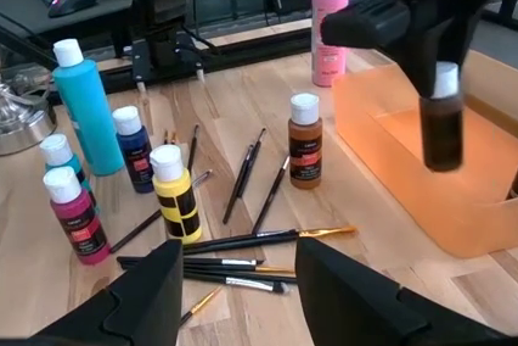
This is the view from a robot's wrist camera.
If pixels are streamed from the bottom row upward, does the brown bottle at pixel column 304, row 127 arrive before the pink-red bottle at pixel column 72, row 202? no
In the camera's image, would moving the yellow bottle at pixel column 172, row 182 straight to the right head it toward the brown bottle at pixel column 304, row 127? yes
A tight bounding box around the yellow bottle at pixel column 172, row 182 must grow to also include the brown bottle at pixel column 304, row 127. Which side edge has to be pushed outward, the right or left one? right
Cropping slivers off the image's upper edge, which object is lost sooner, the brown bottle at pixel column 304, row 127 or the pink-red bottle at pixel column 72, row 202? the brown bottle
